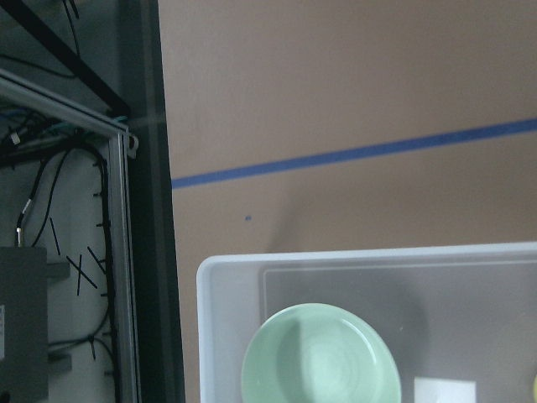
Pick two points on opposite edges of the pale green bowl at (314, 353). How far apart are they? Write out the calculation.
Actual size ≈ 12.3 cm
Edges: (246, 353), (389, 353)
Size in pixels = 389 − 246 = 143 px
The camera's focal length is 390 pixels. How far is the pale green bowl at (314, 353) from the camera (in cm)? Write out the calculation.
Depth = focal length × actual size ÷ size in pixels = 390 × 12.3 ÷ 143 = 33.5 cm
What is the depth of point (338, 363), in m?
0.330
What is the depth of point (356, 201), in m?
0.339
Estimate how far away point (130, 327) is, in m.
1.213
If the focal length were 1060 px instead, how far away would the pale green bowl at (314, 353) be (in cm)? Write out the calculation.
Depth = focal length × actual size ÷ size in pixels = 1060 × 12.3 ÷ 143 = 91.2 cm
